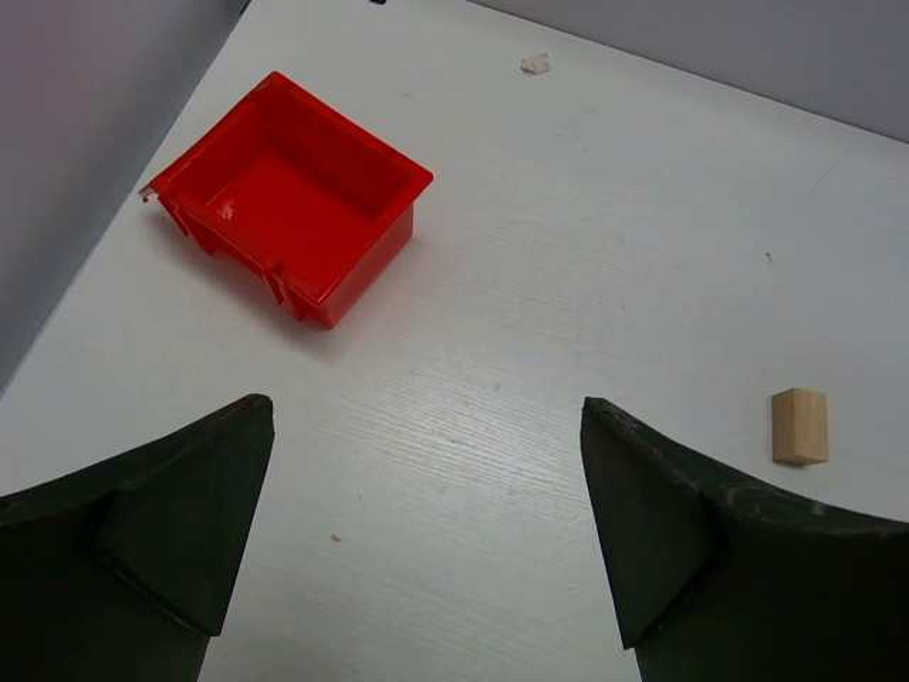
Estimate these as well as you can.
What distance is the red plastic bin from the camera at? In meters, please. Return JSON.
Answer:
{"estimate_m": 0.445}
Let's figure out how wide the red plastic bin is. In meters, please. Return JSON.
Answer:
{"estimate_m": 0.164}
If I'm looking through this camera, how far away is the small yellow block? In meters, please. Return JSON.
Answer:
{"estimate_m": 0.393}
The small yellow block: how long? In meters, please. Return JSON.
Answer:
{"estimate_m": 0.053}
